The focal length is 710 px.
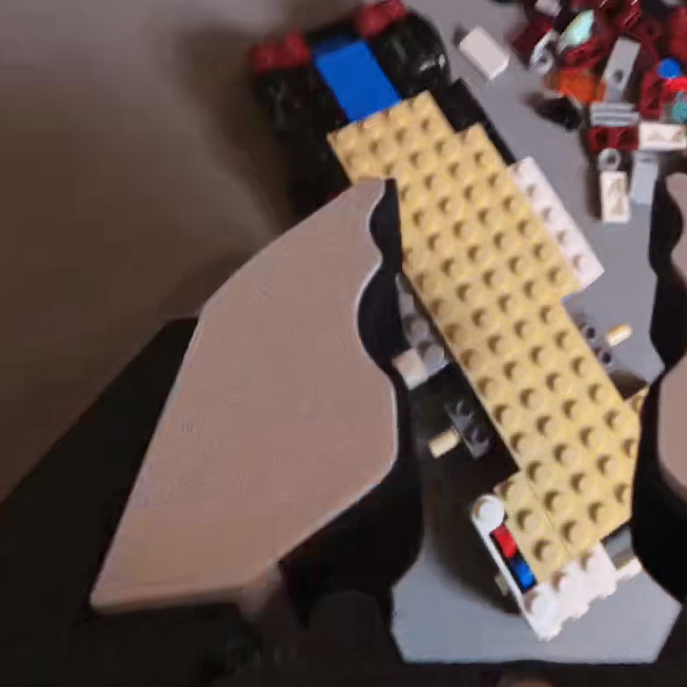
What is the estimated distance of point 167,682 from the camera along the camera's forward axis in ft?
0.217

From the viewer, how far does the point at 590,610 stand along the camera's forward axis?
0.614ft

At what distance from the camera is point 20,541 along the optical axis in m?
0.080

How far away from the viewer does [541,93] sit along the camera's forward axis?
216 millimetres

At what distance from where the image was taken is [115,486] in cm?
8.2

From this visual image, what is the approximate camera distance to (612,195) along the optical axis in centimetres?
20.3

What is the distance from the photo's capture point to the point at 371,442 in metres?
0.079

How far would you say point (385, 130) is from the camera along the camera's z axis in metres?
0.197

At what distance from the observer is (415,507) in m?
0.080
